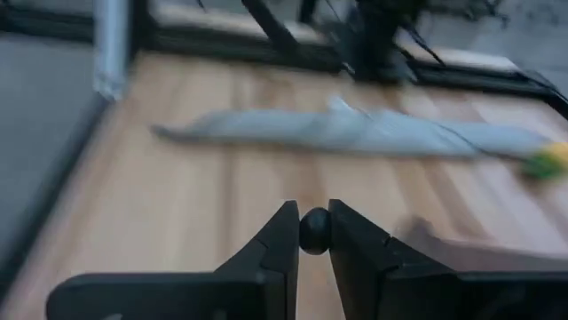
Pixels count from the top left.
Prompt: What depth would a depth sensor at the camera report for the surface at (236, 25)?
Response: Its depth is about 19.2 inches.

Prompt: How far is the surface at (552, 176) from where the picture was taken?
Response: Looks like 14.1 inches.

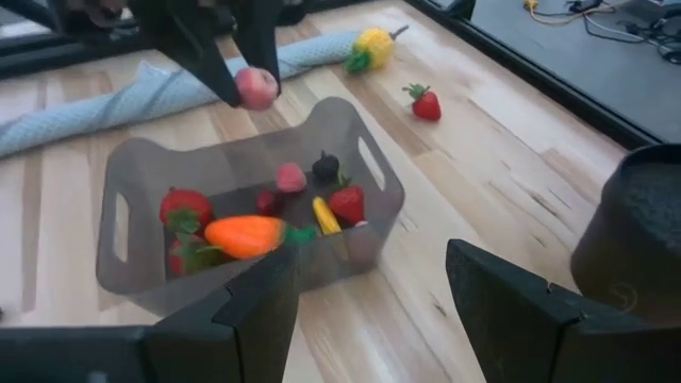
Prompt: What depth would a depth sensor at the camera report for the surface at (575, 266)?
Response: Its depth is about 11.1 inches.

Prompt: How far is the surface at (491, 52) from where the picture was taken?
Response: Looks like 19.9 inches.

